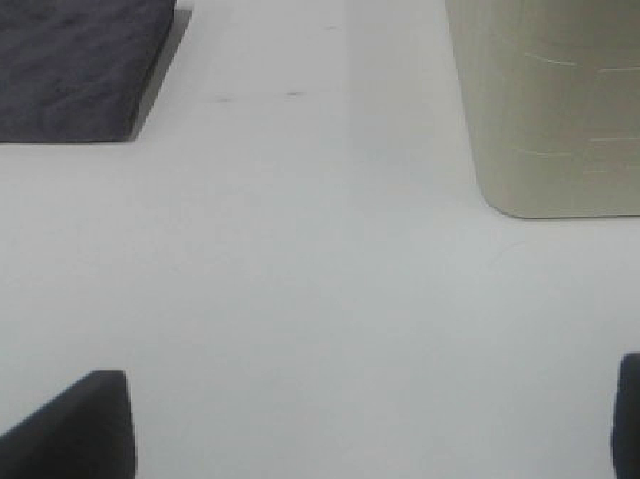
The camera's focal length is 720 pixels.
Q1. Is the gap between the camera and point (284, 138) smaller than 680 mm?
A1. yes

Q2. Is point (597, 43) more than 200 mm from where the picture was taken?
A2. yes

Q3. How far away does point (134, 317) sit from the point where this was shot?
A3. ~427 mm

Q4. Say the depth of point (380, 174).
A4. ~490 mm

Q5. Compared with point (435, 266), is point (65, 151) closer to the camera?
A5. no

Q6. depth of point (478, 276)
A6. ~432 mm

